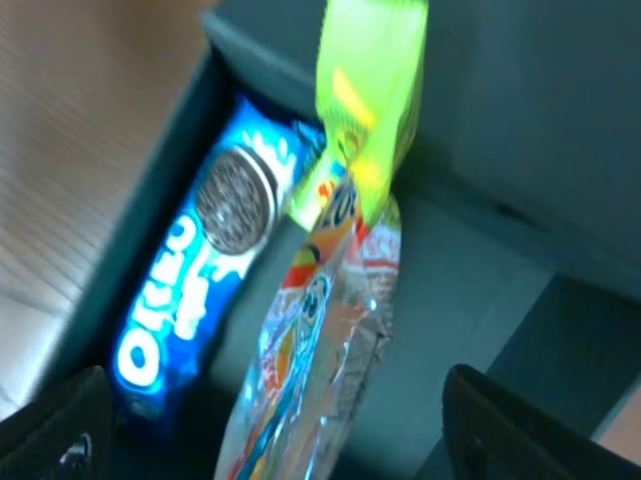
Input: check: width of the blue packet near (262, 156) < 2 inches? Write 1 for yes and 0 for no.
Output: 1
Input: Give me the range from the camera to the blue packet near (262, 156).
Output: Roughly 7.3 inches.
